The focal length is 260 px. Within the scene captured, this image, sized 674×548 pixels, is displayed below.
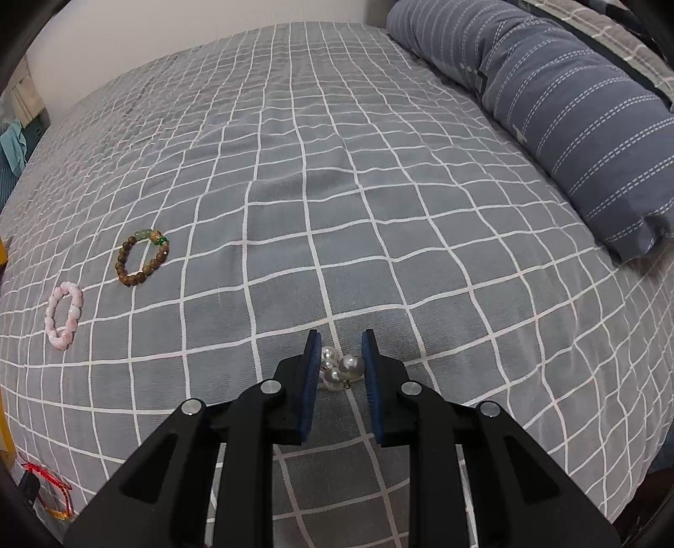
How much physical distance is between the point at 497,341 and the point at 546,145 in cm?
28.3

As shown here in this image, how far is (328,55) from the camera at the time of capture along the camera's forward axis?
1.536 feet

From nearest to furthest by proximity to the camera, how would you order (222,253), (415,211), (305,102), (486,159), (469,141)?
(222,253)
(415,211)
(486,159)
(469,141)
(305,102)

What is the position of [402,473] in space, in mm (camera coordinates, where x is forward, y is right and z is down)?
(111, 33, 111)

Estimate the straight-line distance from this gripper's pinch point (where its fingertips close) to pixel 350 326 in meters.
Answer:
0.022

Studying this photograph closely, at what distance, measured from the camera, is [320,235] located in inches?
7.35

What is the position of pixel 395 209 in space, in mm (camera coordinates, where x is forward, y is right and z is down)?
(203, 42, -53)

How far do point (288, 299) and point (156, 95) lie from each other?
0.677 meters

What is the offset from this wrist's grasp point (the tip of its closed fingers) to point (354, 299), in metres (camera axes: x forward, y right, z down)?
(0.029, 0.006, -0.021)

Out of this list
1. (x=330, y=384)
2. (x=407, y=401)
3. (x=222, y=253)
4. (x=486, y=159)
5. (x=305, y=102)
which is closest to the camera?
(x=407, y=401)

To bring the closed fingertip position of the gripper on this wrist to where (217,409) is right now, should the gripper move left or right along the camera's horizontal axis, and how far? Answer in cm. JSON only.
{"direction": "left", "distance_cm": 3.9}

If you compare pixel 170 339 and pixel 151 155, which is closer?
pixel 170 339

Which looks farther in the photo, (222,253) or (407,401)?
(222,253)

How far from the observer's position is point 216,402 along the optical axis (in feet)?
0.410

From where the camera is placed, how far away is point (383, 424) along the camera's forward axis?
0.206 feet

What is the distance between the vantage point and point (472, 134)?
0.302m

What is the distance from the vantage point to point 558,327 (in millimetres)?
148

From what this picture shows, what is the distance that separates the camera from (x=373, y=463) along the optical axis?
0.372 ft

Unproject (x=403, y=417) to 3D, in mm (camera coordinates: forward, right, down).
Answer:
(66, 17, 41)

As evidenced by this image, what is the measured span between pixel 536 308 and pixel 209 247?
0.251m

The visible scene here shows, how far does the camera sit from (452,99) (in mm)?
378

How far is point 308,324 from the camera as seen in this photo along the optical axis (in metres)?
0.150

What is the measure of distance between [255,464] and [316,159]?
9.93 inches

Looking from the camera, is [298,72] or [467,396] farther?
[298,72]

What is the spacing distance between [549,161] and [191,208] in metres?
0.424

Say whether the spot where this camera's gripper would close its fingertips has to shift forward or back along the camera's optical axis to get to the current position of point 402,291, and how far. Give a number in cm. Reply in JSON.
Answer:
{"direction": "forward", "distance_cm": 3.3}

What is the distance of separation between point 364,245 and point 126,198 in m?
0.280
